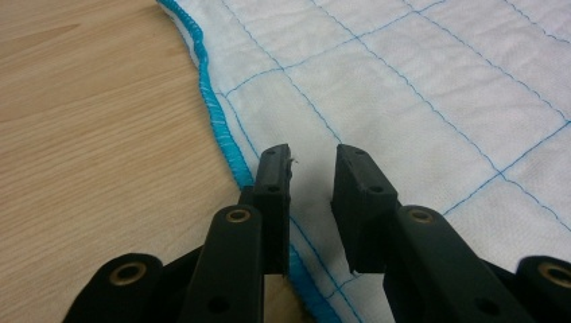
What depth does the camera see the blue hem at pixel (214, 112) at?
13.3 centimetres, roughly.
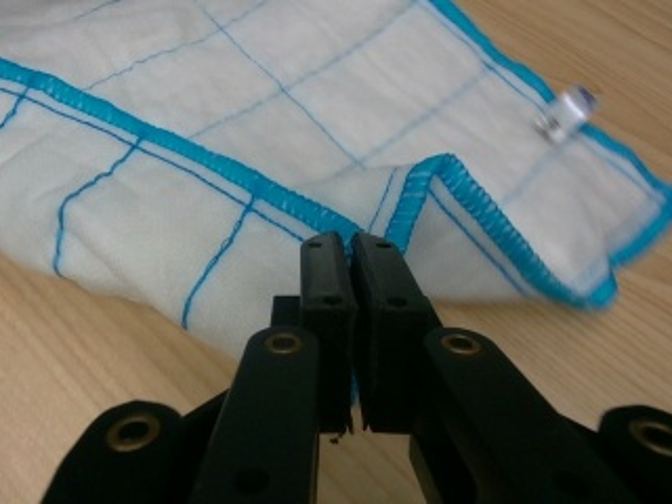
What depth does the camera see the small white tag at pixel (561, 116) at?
18.9 centimetres, roughly.
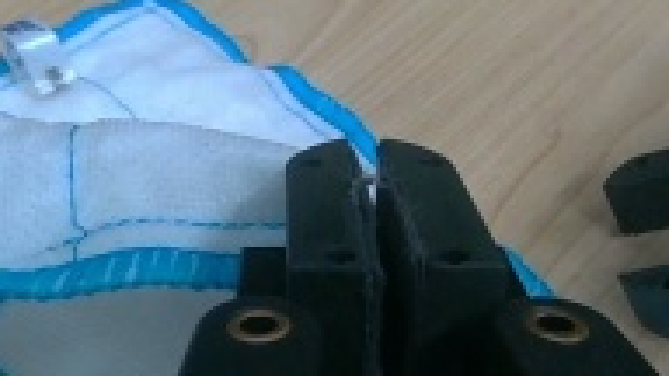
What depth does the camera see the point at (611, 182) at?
21.3 centimetres, roughly.
